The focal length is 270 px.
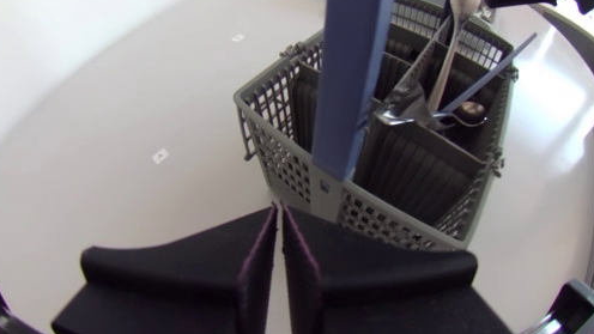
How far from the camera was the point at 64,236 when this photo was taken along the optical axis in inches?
8.90

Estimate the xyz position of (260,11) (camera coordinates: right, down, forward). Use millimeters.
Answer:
(-65, -288, 442)

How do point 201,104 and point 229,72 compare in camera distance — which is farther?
point 229,72

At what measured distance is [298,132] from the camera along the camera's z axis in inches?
8.54

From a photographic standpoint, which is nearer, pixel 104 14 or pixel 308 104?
pixel 308 104

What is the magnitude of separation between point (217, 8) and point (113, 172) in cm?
38.8

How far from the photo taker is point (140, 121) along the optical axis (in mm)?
311

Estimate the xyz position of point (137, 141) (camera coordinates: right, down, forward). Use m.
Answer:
(-0.197, -0.028, 0.294)

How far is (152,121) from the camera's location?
309mm

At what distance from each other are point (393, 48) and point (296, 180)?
0.154 meters

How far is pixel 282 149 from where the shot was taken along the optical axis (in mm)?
161

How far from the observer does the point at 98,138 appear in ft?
0.987

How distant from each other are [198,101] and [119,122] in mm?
123

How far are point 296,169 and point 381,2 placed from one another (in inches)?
4.64

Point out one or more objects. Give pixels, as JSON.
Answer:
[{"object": "basket", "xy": [302, 149]}]

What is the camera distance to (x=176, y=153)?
11.05 inches

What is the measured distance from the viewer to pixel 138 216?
0.796 ft

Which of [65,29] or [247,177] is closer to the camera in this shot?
[247,177]
